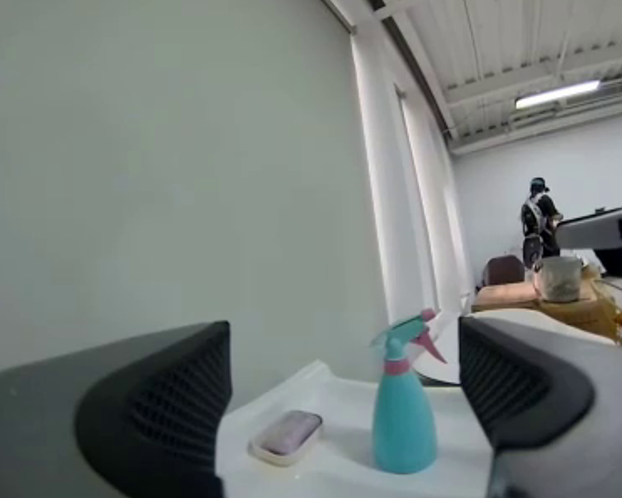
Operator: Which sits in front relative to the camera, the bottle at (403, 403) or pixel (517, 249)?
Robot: Going with the bottle at (403, 403).
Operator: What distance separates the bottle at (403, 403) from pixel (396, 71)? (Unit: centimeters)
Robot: Roughly 215.9 cm.
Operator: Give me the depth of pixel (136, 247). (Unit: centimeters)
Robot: Somewhere near 40.3 cm.
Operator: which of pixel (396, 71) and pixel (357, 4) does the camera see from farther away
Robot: Pixel (396, 71) sits farther back.
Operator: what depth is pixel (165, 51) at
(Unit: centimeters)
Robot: About 42.0 cm from the camera.
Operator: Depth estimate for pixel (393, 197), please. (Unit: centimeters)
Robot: It's 116.2 cm away.
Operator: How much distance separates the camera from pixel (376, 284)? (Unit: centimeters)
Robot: Maybe 111.8 cm.
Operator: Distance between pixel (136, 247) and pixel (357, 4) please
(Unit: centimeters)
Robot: Roughly 166.6 cm in a straight line.
